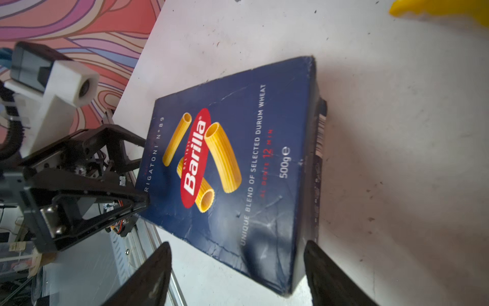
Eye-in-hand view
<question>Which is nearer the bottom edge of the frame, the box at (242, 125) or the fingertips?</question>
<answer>the fingertips</answer>
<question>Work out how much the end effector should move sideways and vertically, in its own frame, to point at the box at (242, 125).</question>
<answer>right: 0.7 cm and up: 4.5 cm</answer>
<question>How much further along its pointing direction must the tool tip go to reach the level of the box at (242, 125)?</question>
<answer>6.4 cm</answer>
